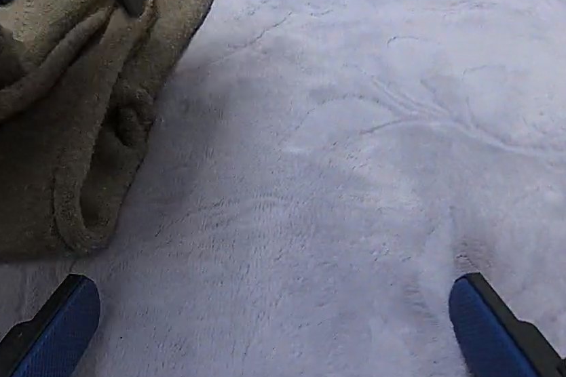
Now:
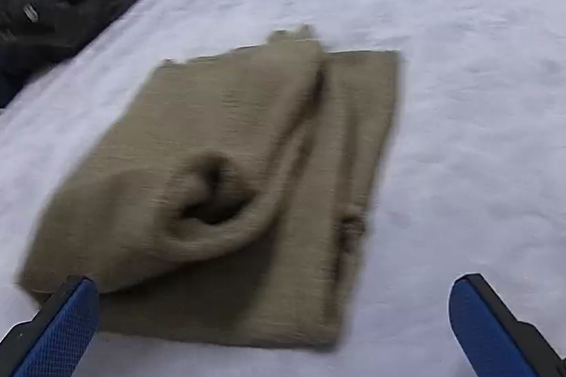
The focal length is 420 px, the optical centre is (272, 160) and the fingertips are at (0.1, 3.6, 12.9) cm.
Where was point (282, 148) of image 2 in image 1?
[68, 31]
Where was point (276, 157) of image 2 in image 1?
[59, 40]
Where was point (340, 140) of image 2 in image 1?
[135, 26]
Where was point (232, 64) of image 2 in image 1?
out of view
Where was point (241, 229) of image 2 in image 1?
out of view
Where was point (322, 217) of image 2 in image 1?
[92, 93]
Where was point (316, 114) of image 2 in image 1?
[117, 5]
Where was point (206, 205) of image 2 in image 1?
out of view
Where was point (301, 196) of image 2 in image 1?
[77, 77]
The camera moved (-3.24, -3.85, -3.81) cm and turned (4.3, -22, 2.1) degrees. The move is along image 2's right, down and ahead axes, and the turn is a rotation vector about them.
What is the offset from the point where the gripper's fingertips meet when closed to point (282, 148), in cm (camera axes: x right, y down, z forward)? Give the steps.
In image 1: (68, 31)
Lens distortion: too large to triangulate
Estimated depth ~ 24.6 cm
Right of the camera = (x - centre x) * depth / focal length = (282 - 272) * 24.6 / 420 = 0.6 cm
Down from the camera = (y - centre y) * depth / focal length = (148 - 160) * 24.6 / 420 = -0.7 cm
Offset = (right, down, depth) - fingertips = (0.6, -0.7, 24.6) - (0.1, 3.6, 12.9) = (0.5, -4.3, 11.7) cm
Between the fingers? no
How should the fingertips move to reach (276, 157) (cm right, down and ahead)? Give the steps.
In image 1: (59, 40)
Lens distortion: too large to triangulate
Estimated depth ~ 24.0 cm
Right of the camera = (x - centre x) * depth / focal length = (276 - 272) * 24.0 / 420 = 0.2 cm
Down from the camera = (y - centre y) * depth / focal length = (157 - 160) * 24.0 / 420 = -0.2 cm
Offset = (right, down, depth) - fingertips = (0.2, -0.2, 24.0) - (0.1, 3.6, 12.9) = (0.1, -3.8, 11.1) cm
Between the fingers? no
